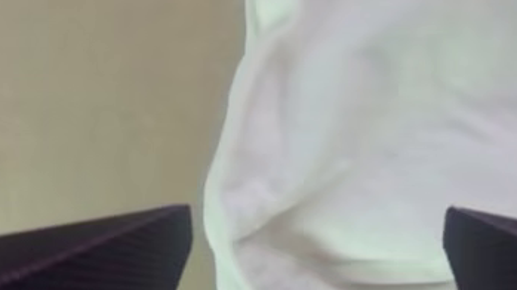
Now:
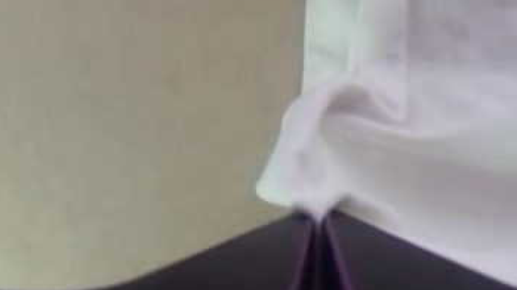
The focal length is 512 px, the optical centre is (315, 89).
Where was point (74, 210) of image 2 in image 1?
[38, 113]
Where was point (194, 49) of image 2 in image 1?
out of view
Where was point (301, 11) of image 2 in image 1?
out of view
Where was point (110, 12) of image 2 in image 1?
out of view
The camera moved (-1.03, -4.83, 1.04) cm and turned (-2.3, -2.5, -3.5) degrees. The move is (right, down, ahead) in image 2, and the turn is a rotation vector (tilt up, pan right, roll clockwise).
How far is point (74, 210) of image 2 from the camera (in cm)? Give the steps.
Same point in image 1: (38, 113)
Lens distortion: too large to triangulate
Estimated depth ≈ 16.7 cm
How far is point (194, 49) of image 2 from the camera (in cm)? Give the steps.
Same point in image 1: out of view, so can't triangulate
Estimated depth ≈ 16.8 cm
